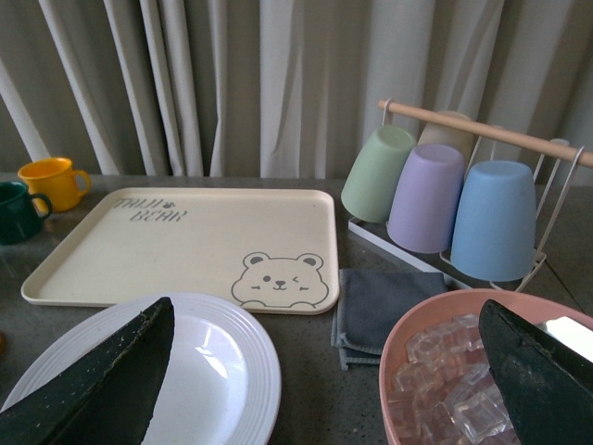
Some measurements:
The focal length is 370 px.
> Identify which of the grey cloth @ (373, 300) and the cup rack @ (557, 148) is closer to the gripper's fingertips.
the grey cloth
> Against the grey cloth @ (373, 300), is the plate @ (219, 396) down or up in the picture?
down
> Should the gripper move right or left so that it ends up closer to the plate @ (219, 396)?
left
